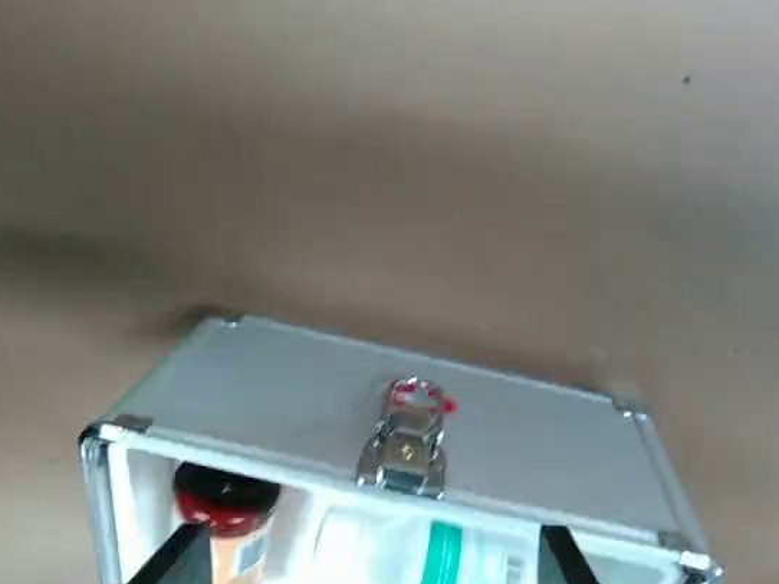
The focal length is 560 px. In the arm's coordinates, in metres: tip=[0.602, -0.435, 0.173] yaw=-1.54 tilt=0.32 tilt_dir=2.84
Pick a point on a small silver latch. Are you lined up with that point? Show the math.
Small silver latch: pixel (403, 459)
Going straight down, the gripper lands at: (430, 317)
Offset right in the picture ~ 0.000 m
Offset up in the picture ~ -0.014 m
Picture right, in the arm's axes = (cos(yaw), sin(yaw)) = (cos(-1.54), sin(-1.54)) = (0.031, -1.000)
Picture up, in the arm's axes = (-sin(yaw), cos(yaw)) = (1.000, 0.031)
Move = offset right * picture right + offset up * picture up = 0.000 * (0.031, -1.000) + (-0.014) * (1.000, 0.031) = (-0.014, 0.000) m
New position = tip + move = (0.602, -0.435) + (-0.014, 0.000) = (0.588, -0.435) m
Length of the move = sqrt((-0.014)**2 + 0.000**2) = 0.014 m
Lined up (within 0.02 m)? 0.014 < 0.02, so yes
